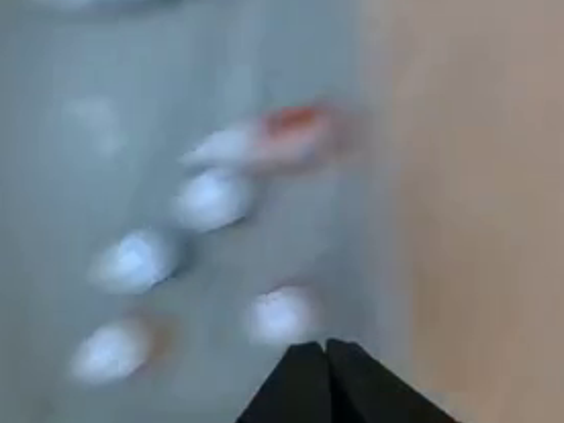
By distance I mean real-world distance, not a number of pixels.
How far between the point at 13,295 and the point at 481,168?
17.3 cm

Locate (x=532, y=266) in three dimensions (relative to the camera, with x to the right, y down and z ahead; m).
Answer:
(0.087, 0.020, 0.234)

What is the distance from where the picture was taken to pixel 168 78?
0.24 m

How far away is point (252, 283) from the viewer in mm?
236

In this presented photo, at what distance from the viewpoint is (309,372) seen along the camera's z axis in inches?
3.55

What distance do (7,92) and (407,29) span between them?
0.478ft

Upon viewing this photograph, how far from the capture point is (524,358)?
9.23 inches

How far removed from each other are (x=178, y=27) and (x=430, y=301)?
132mm

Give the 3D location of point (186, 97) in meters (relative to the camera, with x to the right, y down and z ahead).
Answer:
(-0.034, -0.041, 0.238)

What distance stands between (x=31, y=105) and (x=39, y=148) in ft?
0.05

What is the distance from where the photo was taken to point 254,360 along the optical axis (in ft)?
0.77

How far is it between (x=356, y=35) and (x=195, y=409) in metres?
0.14

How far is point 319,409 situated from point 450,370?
170 mm

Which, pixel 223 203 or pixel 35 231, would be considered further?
pixel 35 231

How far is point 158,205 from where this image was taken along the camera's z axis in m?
0.24

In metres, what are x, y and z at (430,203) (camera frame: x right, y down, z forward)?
(0.052, -0.003, 0.236)

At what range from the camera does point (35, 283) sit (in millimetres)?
238

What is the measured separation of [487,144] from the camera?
0.772ft

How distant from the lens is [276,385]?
86 millimetres

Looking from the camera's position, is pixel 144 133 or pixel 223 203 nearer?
pixel 223 203
